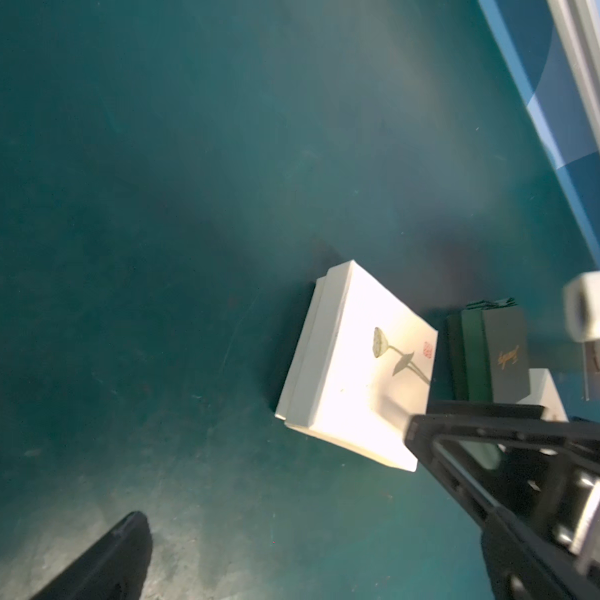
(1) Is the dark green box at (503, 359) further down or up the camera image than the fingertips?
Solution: In the camera image, the dark green box at (503, 359) appears further up.
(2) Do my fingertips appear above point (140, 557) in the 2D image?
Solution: Yes.
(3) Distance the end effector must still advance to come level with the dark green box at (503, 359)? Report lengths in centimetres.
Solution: 17.5 cm or so.
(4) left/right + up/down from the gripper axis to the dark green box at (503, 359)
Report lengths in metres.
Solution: Move 0.156 m to the right and 0.068 m down.
